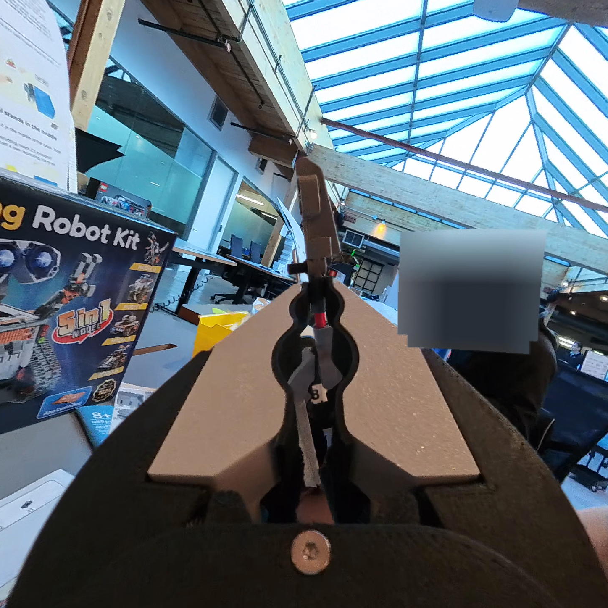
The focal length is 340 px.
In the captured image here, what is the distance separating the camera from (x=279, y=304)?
0.12 meters

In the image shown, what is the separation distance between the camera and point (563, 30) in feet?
13.92

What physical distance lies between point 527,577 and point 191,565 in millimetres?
48

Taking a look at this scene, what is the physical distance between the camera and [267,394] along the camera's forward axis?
0.08m

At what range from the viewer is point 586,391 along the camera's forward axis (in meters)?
1.15

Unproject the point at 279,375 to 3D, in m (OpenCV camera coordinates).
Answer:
(-0.006, 0.020, 0.088)

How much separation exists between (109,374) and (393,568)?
1.429 ft

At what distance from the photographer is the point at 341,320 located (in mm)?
107

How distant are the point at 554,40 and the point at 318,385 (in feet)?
21.16

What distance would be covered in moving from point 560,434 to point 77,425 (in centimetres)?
138.8

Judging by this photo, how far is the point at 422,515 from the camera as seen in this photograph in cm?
5.8

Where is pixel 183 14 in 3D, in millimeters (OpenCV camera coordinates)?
(-1461, -3531, 4418)

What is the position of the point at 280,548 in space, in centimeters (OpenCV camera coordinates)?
(-0.3, 3.7, 4.9)

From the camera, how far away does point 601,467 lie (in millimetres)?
3313

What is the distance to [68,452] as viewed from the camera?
1.063ft

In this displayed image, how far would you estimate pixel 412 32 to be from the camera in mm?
4711

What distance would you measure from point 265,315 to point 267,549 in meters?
0.07

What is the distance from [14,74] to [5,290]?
26.4 centimetres
